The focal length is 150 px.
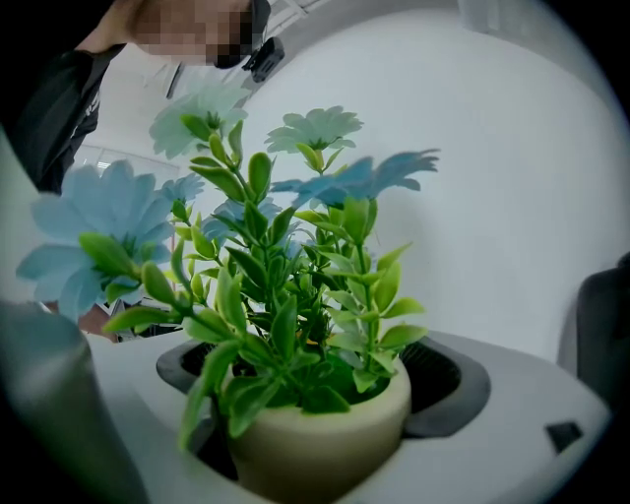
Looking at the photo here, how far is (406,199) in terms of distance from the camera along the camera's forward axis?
10.63 inches

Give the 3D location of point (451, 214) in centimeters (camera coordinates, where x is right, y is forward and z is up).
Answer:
(25.2, 21.7, 6.9)

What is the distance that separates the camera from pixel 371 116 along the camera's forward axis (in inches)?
12.37

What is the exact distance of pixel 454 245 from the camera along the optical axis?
213 mm

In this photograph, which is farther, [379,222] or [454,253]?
[379,222]

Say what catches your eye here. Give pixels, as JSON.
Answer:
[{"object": "small round cream ceramic pot", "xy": [321, 443]}]

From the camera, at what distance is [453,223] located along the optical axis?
0.706 feet

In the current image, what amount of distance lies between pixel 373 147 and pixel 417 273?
1.024ft

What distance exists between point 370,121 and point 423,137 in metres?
0.155

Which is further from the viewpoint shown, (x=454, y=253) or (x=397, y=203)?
(x=397, y=203)

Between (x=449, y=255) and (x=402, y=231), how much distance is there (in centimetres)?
10.1

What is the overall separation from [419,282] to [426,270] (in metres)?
0.026

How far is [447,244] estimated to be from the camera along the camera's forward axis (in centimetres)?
22.1

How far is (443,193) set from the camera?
22.6cm

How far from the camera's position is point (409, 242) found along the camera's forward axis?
0.860 feet

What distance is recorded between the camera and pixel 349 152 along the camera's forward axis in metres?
0.336

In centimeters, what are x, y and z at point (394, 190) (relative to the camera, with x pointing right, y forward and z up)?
(16.7, 28.5, 13.0)
